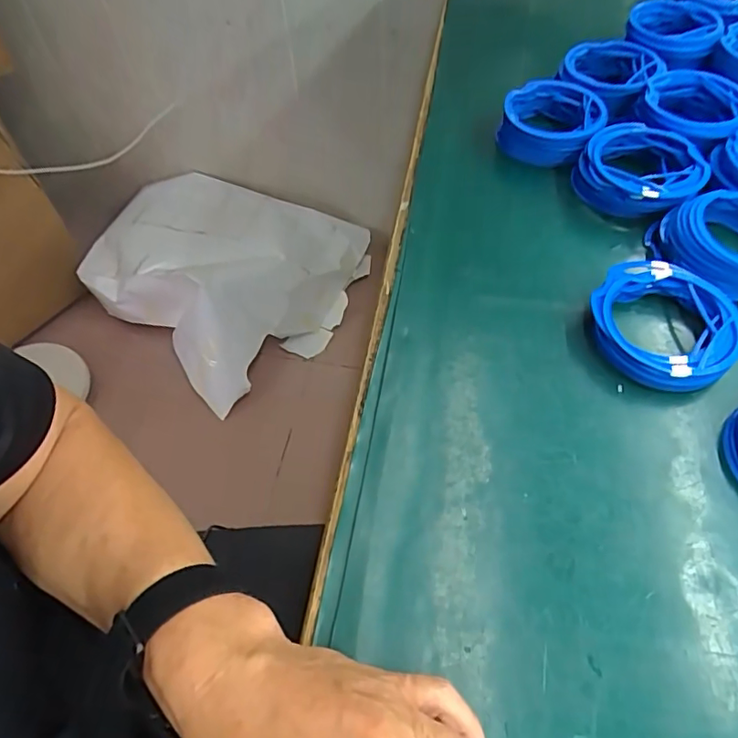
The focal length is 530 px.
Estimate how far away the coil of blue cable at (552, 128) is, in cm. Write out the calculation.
Edge pixels: (500, 122), (607, 122)
Real size ≈ 10.6 cm
Size in pixels = 607 - 500 = 107 px
Distance = focal length * real size / size in pixels = 530 * 10.6 / 107 = 52.5 cm
